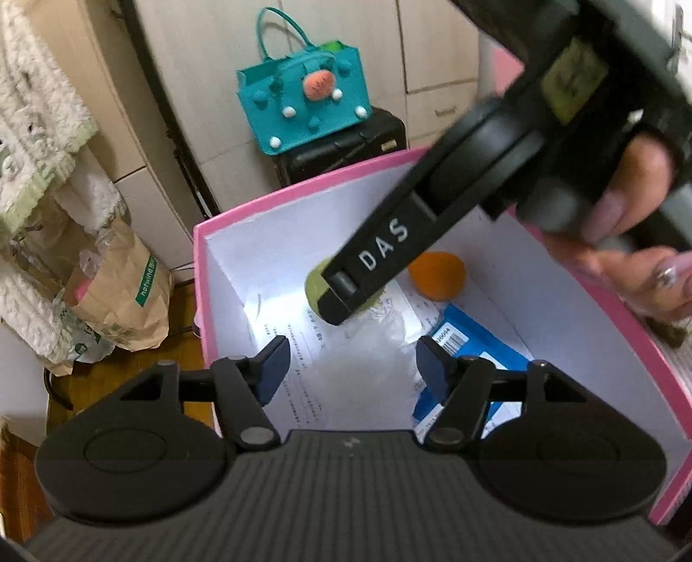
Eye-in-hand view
Query: Tell me how far into the scene the pink-rimmed white cardboard box at <303, 190> sits, measured from the camera. Use millimeters.
Result: Roughly 218 millimetres.
Query: Tell me how far into the scene the surface at <545, 222> sits, measured from the camera. Use millimeters.
Result: Roughly 82 millimetres.
Query: Tell me how far into the scene the surface at <411, 196> sits, measured from the camera. Use millimeters.
Result: Roughly 77 millimetres.
Query: Tell me how far into the scene the surface at <578, 292> sits, measured from the camera. Use millimeters.
Result: Roughly 151 millimetres.
Query: Tell me how far into the scene the surface at <100, 297> sits, measured from the camera. Use millimeters.
Result: Roughly 657 millimetres.
Query: Tell me how far into the scene the surface at <98, 433> sits, measured from the camera. Use millimeters.
Result: Roughly 45 millimetres.
Query: What's the range from the camera to the surface at <340, 398>, in millimeters?
Result: Roughly 218 millimetres.
Query: From this vantage point, how far off is the surface at <335, 476>, in millimeters?
Result: Roughly 46 millimetres.
